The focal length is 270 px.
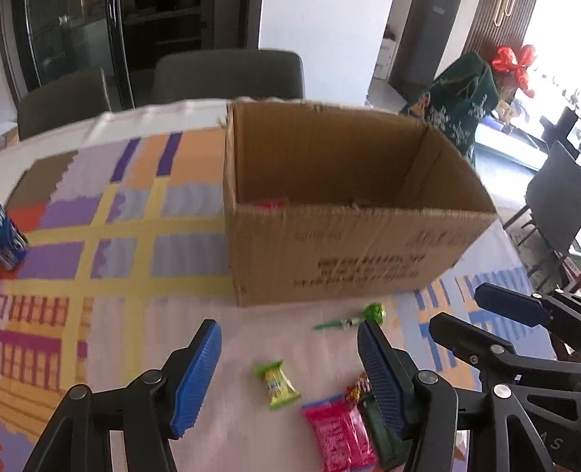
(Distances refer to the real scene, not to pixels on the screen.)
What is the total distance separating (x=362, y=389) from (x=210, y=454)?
15.6cm

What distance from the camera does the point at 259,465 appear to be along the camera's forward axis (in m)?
0.178

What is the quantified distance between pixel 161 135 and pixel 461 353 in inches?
21.54

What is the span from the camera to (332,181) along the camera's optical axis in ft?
1.115

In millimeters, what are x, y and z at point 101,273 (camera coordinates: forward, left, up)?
(274, 232, -42)

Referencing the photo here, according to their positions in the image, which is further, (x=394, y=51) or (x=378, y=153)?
(x=394, y=51)

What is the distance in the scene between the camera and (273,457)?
0.184 metres

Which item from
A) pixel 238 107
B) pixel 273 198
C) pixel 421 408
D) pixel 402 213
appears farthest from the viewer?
pixel 273 198

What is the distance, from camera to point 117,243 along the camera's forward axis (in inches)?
11.91

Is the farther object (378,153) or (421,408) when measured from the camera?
(378,153)

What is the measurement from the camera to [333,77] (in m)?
1.248

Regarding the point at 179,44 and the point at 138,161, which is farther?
the point at 179,44

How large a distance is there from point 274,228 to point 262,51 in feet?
1.951

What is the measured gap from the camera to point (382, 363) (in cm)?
8.3

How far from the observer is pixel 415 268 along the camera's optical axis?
0.247m

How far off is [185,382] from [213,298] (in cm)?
21.1

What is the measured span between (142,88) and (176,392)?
115.77 inches

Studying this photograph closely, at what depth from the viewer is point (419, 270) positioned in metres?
0.253

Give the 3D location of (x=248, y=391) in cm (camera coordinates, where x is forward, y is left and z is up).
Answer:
(22.2, 4.0, -14.4)

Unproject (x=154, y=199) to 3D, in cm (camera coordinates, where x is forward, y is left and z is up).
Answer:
(35.4, 19.4, 5.4)

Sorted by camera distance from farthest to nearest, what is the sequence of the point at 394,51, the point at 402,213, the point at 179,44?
1. the point at 394,51
2. the point at 179,44
3. the point at 402,213

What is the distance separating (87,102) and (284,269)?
798 mm

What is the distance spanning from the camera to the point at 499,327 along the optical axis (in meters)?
0.286
